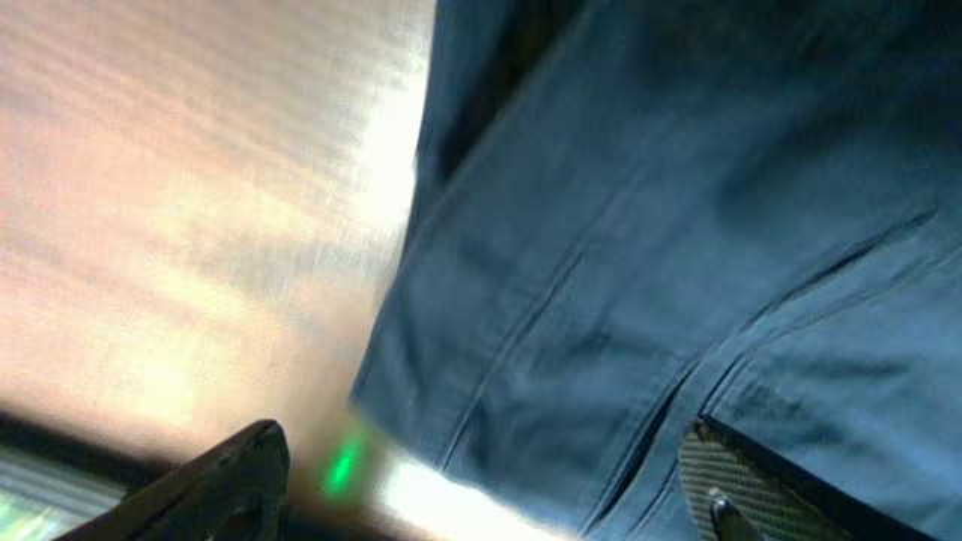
Input: Fingertips to the navy fabric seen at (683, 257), what's the distance in centimetres?
Output: approx. 8.9 centimetres
